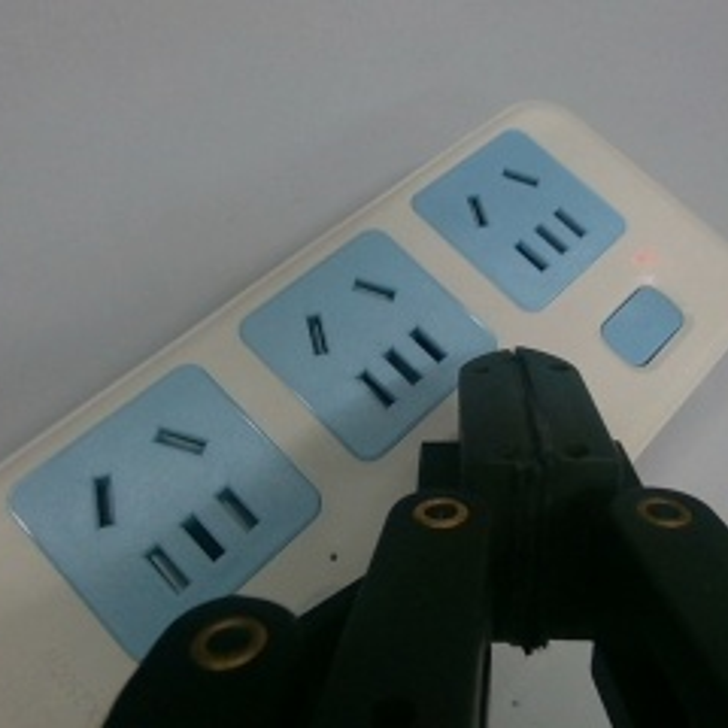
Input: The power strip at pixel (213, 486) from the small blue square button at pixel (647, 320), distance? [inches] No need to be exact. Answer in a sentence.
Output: My estimate is 3 inches.
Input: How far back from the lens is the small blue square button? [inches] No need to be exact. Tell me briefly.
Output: Close to 5 inches.
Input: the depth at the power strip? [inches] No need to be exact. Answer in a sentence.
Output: I'd estimate 4 inches.
